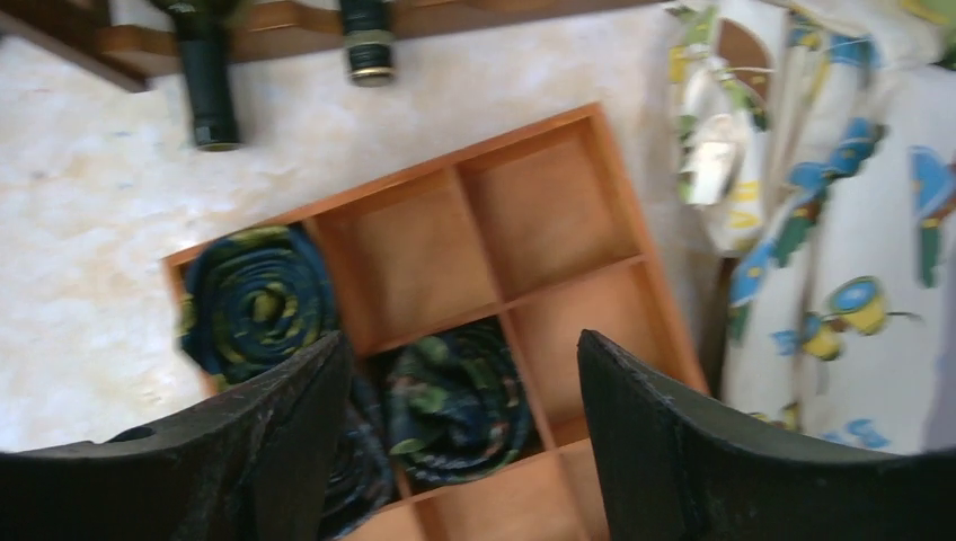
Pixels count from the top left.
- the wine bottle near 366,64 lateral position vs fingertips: 58 mm left.
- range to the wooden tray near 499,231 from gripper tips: 169 mm.
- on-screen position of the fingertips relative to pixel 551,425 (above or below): Above.
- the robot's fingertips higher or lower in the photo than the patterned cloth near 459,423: Higher.
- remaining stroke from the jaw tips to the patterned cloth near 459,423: 20 mm.
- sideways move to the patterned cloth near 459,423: 6 mm left.
